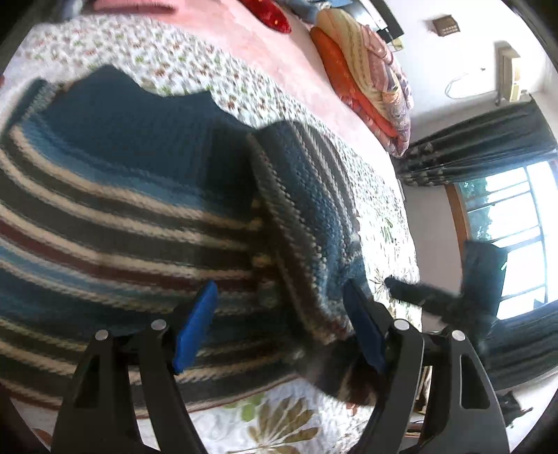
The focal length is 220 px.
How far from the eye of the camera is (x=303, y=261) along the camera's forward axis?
14.1 cm

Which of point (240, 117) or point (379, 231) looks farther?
point (379, 231)

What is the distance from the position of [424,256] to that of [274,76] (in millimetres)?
2488

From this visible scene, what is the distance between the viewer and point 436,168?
1.92 meters

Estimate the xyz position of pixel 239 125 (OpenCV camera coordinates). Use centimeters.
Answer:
(-4.6, -11.9, 22.3)

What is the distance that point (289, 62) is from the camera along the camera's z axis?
42.1 cm

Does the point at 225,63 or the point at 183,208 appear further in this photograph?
the point at 225,63

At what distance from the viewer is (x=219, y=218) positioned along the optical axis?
16.6cm

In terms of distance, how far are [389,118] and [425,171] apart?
1.87 metres

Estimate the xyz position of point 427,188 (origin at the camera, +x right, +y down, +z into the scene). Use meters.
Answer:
(1.778, -0.488, 2.109)

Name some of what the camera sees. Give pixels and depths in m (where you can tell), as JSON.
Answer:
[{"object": "knitted sweater", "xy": [139, 217], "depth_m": 0.119}, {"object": "floral quilt", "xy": [286, 426]}]

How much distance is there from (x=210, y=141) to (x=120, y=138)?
0.282ft

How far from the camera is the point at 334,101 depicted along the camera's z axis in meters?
0.55

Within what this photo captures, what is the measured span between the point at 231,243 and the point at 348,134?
50.3cm

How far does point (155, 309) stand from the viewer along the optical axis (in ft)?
0.36

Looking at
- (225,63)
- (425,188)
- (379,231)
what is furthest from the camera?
(425,188)

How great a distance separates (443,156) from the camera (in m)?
1.89

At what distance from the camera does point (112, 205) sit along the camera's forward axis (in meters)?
0.11
